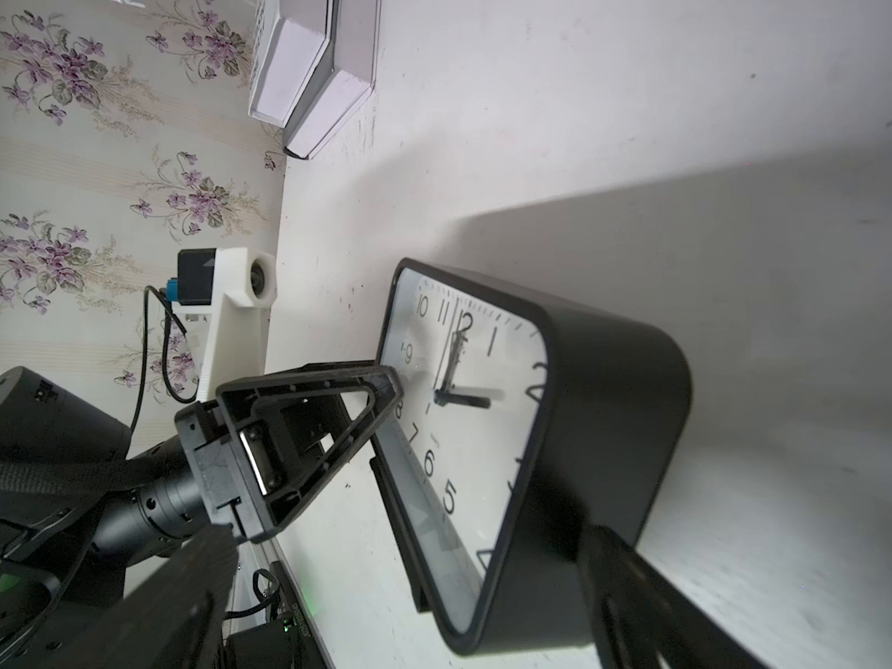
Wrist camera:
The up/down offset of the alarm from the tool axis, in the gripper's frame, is one inch up.
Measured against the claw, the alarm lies right.
